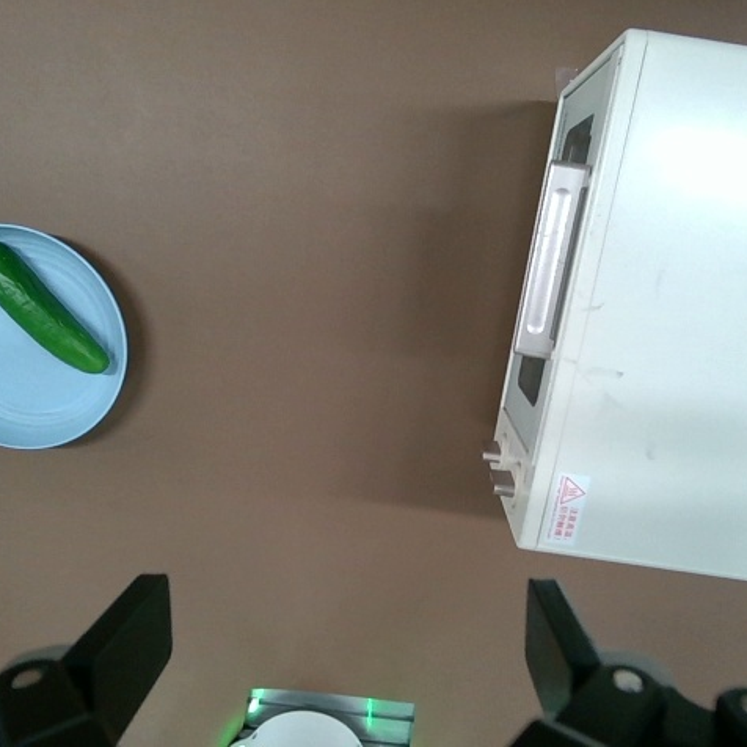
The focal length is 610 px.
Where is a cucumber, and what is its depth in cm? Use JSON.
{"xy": [5, 275], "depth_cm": 56.7}
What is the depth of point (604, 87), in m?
0.399
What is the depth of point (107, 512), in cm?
66.2
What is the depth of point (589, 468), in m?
0.429
